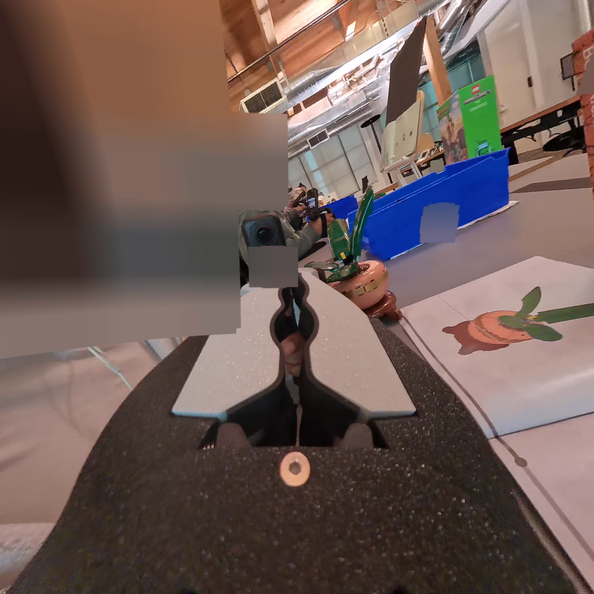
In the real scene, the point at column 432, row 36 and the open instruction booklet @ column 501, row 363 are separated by 595.5 cm, point to point.
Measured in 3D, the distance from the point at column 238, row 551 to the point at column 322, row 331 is 5.9 cm.
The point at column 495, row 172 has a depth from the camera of 46.3 cm.
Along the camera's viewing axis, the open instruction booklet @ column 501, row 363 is 19.2 cm out.
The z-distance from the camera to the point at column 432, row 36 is 394.0 cm.
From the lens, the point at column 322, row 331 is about 8.8 cm away.
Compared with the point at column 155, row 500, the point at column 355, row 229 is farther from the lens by 24.1 cm.
